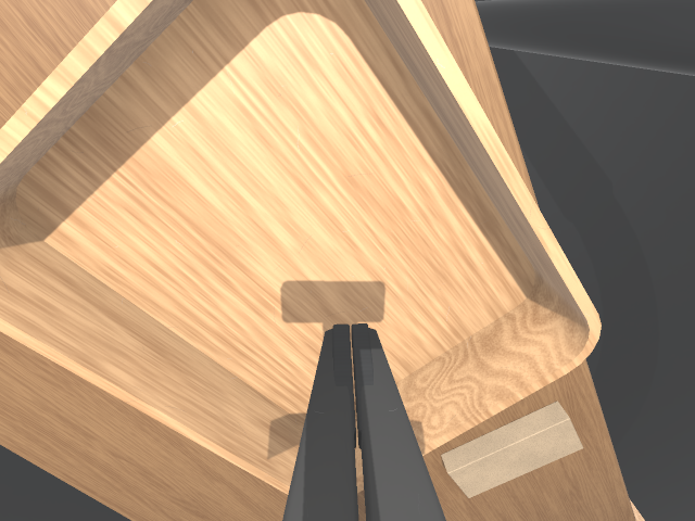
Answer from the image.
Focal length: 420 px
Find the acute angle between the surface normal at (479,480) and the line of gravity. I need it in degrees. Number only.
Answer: 0
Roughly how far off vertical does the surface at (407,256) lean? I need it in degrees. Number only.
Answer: 90
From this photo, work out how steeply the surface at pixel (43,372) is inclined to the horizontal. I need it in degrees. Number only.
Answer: 0
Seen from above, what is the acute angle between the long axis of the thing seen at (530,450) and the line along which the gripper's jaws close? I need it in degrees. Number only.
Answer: 30
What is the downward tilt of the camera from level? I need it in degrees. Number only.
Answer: 59
